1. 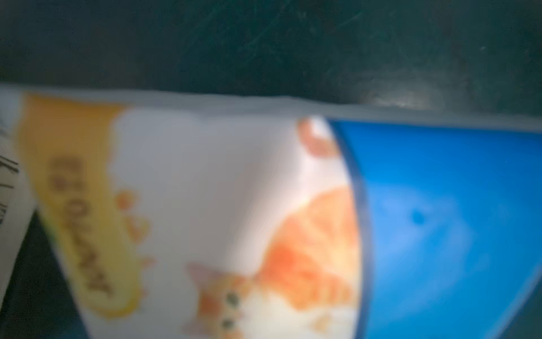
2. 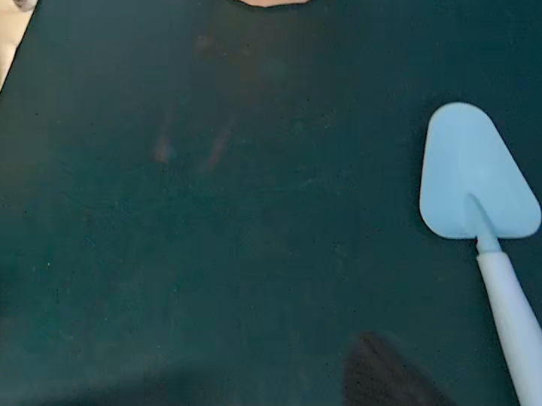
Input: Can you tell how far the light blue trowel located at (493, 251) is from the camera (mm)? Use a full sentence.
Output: From the viewpoint of this photo, the light blue trowel located at (493, 251) is 423 mm away.
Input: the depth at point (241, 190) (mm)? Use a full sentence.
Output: From the lens, point (241, 190) is about 431 mm away.
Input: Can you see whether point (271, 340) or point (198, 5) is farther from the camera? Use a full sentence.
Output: When point (271, 340) and point (198, 5) are compared by camera distance, the farther is point (198, 5).
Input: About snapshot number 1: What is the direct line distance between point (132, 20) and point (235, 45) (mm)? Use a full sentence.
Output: The real-world distance between point (132, 20) and point (235, 45) is approximately 43 mm.
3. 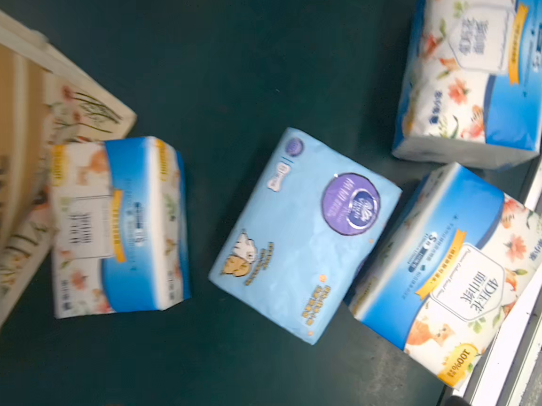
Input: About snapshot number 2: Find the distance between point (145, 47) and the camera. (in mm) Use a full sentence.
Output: The estimated depth of point (145, 47) from the camera is 460 mm.
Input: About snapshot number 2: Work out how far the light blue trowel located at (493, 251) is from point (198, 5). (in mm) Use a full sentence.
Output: The light blue trowel located at (493, 251) and point (198, 5) are 292 mm apart.
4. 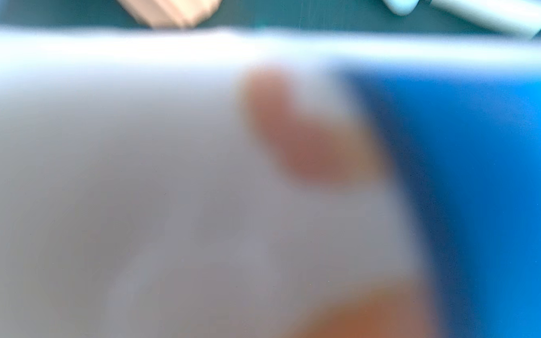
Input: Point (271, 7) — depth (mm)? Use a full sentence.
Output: From where the picture was taken, point (271, 7) is about 346 mm away.
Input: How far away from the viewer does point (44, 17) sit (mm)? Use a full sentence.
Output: The camera is separated from point (44, 17) by 323 mm.
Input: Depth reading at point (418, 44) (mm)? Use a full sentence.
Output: Point (418, 44) appears at a camera distance of 348 mm.
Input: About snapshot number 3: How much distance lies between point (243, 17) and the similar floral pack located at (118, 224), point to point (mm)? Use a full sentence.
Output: In the real scene, point (243, 17) and the similar floral pack located at (118, 224) are separated by 222 mm, point to point.
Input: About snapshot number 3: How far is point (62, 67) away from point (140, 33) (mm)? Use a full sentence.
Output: Between point (62, 67) and point (140, 33), the distance is 100 mm.
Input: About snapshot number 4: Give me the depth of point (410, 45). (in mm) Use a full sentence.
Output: Relative to the camera, point (410, 45) sits at a depth of 348 mm.
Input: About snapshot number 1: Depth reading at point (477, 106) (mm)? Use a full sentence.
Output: The camera is separated from point (477, 106) by 85 mm.
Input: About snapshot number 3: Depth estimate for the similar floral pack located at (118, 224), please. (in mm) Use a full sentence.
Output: The similar floral pack located at (118, 224) has a depth from the camera of 244 mm.
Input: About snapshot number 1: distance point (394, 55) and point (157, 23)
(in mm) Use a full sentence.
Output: Between point (394, 55) and point (157, 23), the distance is 99 mm.
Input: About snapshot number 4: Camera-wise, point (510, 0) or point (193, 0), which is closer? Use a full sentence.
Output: The nearer to the camera, of point (510, 0) and point (193, 0), is point (193, 0).
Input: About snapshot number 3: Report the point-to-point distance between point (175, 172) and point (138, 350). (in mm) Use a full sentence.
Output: The actual distance between point (175, 172) and point (138, 350) is close to 168 mm.
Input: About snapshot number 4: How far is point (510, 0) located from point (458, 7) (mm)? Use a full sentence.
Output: distance from point (510, 0) to point (458, 7) is roughly 41 mm
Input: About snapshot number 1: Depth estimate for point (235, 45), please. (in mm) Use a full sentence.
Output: The range from the camera to point (235, 45) is 80 mm.
